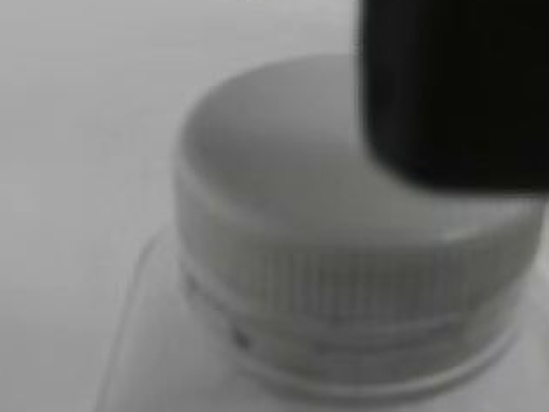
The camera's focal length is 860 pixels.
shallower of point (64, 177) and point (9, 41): point (64, 177)
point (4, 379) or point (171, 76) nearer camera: point (4, 379)
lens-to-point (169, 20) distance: 41.5 cm
